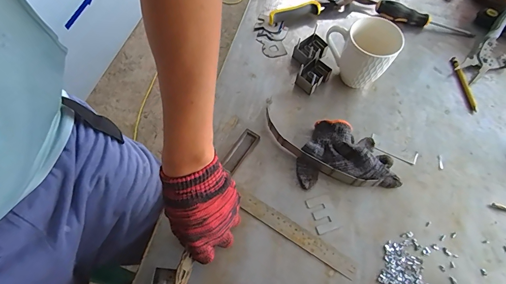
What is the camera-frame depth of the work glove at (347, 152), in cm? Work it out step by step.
Edge pixels: (296, 163), (393, 162)
Real size across the line of sight ≈ 15.3 cm
Size in pixels = sqrt((393 - 296)^2 + (163 - 162)^2) = 97 px
Focal length ≈ 320 px
Distance = focal length * real size / size in pixels = 320 * 15.3 / 97 = 50.5 cm
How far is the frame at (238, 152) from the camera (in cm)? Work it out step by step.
Edge pixels: (254, 132), (225, 170)
Real size across the line of sight ≈ 7.7 cm
Size in pixels = sqrt((254 - 225)^2 + (170 - 132)^2) = 48 px
Distance = focal length * real size / size in pixels = 320 * 7.7 / 48 = 51.3 cm
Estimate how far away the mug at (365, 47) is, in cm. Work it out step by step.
Edge pixels: (335, 61), (403, 35)
Real size across the line of sight ≈ 12.5 cm
Size in pixels = sqrt((403 - 335)^2 + (61 - 35)^2) = 73 px
Distance = focal length * real size / size in pixels = 320 * 12.5 / 73 = 54.8 cm
